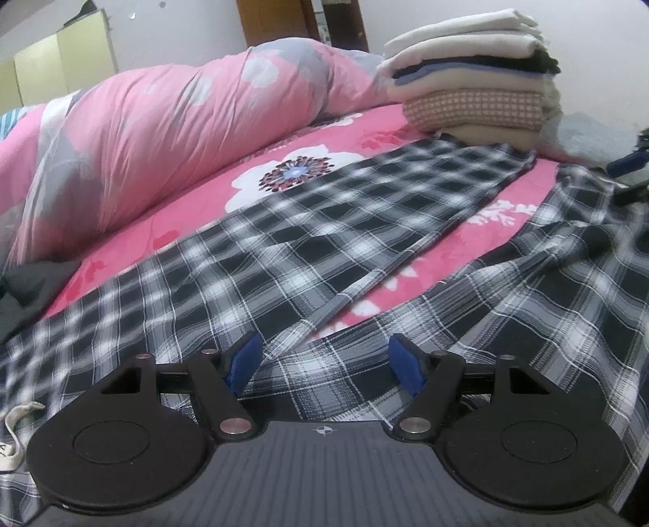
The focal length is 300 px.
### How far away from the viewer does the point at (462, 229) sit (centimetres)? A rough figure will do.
25 cm

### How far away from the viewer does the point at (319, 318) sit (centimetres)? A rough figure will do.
20 cm

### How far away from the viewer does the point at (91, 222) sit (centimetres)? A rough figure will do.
43 cm

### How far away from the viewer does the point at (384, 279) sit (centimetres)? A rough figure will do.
22 cm

